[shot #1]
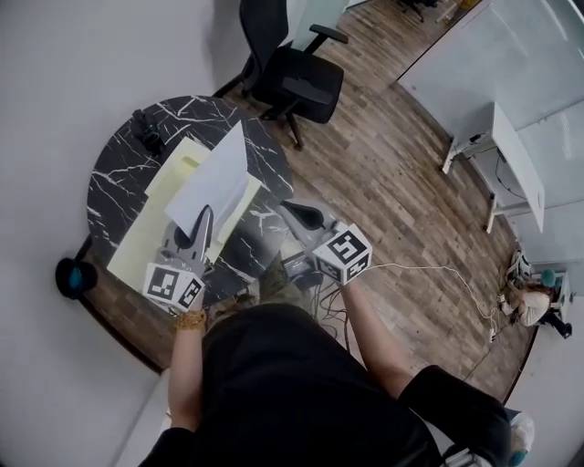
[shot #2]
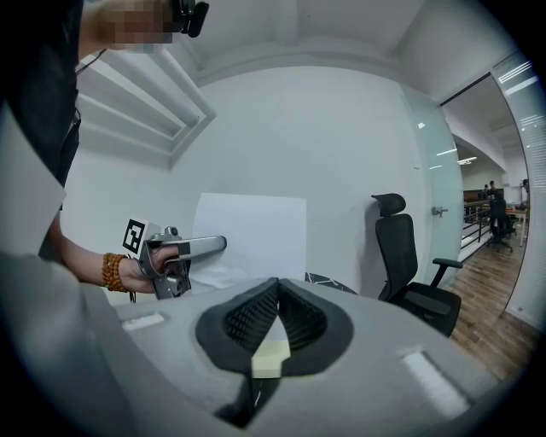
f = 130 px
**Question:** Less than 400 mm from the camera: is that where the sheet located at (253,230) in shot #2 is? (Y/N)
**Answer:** Y

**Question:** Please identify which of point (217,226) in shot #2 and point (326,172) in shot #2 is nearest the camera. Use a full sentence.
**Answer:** Of the two, point (217,226) in shot #2 and point (326,172) in shot #2, the one nearest the camera is point (217,226) in shot #2.

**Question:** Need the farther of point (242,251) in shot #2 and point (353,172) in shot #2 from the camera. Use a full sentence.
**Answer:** For point (242,251) in shot #2 versus point (353,172) in shot #2, the deeper object is point (353,172) in shot #2.

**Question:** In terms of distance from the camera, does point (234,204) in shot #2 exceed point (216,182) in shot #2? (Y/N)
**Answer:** N

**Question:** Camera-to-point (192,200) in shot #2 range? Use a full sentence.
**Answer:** Measured from the camera, point (192,200) in shot #2 is 1056 mm away.

